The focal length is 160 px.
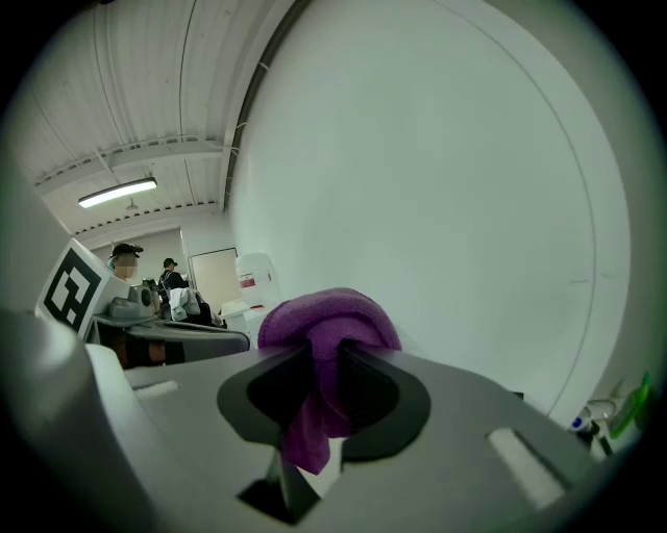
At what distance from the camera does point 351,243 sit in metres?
0.521

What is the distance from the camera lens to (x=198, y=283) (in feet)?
7.687

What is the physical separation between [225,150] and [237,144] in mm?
176

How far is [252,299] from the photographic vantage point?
1.181 meters

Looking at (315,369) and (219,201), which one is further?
(219,201)

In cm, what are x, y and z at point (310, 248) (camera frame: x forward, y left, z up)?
(72.9, 10.9, 7.3)

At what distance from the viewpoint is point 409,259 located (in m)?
0.379

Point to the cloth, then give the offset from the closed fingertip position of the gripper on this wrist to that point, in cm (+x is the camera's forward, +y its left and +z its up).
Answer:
(328, 323), offset (-0.7, -0.4, 1.4)

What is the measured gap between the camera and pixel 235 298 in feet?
8.733

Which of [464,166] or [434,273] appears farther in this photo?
[434,273]

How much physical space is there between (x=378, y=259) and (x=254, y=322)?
42.95 inches

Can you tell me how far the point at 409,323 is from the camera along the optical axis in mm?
411

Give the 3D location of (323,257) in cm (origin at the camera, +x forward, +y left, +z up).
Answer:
(66.0, 4.1, 2.6)

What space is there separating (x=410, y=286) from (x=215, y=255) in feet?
10.979

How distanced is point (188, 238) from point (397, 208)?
3684 mm

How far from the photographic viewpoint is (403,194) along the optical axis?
34.9cm

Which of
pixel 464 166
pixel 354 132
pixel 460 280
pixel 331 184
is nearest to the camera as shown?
pixel 464 166

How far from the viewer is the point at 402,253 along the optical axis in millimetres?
388
